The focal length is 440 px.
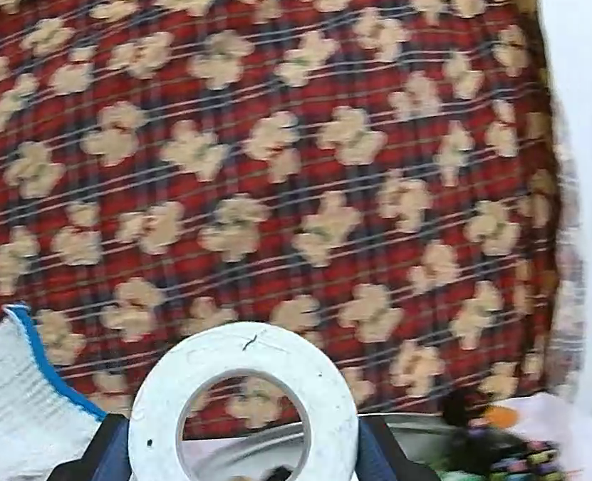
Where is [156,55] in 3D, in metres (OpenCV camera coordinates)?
(-0.157, -0.226, 0.469)

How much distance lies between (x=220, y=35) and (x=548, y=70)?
429 millimetres

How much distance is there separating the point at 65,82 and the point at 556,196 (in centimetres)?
64.0

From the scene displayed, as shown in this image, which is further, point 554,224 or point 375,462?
point 554,224

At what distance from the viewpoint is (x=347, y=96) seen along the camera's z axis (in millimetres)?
504

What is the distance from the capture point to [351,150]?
1.654 feet

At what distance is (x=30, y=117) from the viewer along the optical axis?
45.6 cm

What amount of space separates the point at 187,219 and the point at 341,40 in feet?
0.952

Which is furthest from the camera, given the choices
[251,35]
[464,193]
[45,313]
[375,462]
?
[464,193]

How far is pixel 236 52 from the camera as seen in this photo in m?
0.499

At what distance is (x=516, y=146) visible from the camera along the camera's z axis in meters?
0.544

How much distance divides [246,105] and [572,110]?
51.7 cm

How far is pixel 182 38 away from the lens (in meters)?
0.476

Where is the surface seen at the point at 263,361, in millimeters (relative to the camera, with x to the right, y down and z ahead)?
(-9, 33, 115)

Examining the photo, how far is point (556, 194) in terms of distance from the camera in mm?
515

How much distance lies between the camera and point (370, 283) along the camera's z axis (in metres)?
0.517

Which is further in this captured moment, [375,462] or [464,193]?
[464,193]

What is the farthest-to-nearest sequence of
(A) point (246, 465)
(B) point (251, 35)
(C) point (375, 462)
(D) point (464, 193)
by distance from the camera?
(D) point (464, 193) → (B) point (251, 35) → (A) point (246, 465) → (C) point (375, 462)

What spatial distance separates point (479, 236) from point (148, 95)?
0.445 metres

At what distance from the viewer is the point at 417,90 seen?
514mm

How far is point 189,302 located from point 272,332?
37.7cm

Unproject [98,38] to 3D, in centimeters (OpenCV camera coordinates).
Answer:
(-23.9, -26.9, 47.8)

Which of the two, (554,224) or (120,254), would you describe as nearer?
(120,254)
